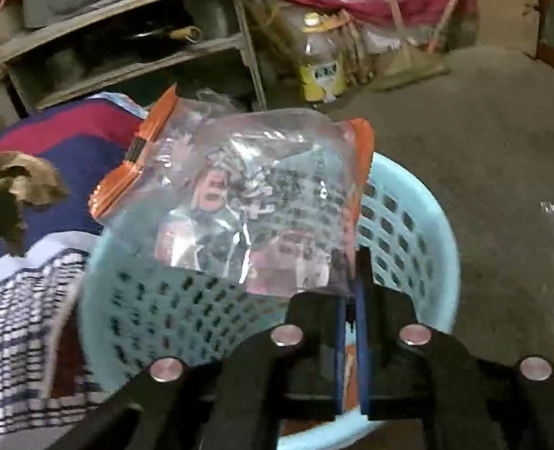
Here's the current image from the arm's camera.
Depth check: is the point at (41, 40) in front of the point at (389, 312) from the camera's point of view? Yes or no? no
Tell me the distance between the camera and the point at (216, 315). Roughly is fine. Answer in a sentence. I'd say 40 centimetres.
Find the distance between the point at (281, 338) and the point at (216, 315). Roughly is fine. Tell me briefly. About 33 centimetres, straight-line.
